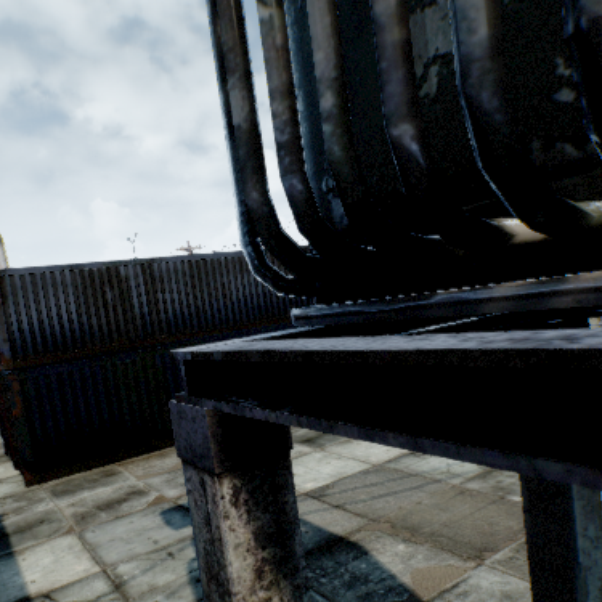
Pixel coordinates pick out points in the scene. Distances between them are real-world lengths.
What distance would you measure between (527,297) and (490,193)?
1.24ft

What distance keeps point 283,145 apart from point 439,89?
588 millimetres

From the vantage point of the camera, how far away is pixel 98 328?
16.2 meters

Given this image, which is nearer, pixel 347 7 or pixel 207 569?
pixel 207 569

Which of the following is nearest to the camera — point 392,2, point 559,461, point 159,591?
point 559,461

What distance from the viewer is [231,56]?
168 cm

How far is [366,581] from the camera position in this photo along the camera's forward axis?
6.56 meters

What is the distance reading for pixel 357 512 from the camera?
877 cm

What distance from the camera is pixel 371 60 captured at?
6.46 ft

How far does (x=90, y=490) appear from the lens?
37.7 feet

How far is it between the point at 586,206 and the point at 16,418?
14.0 metres

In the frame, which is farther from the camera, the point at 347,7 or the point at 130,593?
the point at 130,593

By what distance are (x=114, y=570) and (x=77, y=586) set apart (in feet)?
1.93

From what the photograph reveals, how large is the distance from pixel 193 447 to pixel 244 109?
1.14 metres

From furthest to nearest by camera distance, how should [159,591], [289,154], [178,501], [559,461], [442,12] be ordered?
1. [178,501]
2. [159,591]
3. [442,12]
4. [289,154]
5. [559,461]

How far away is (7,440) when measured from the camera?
15.1 metres

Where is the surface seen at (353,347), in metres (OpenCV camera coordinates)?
(0.11, 0.11, 1.11)

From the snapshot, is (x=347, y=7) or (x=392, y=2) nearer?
(x=392, y=2)

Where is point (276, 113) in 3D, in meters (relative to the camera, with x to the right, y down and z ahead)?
(-0.08, -0.52, 1.52)

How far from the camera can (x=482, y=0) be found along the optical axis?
103 cm

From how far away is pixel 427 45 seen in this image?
178 centimetres

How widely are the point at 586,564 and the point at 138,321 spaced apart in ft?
51.9

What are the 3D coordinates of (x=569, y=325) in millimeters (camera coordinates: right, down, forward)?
(1468, 155, 3030)
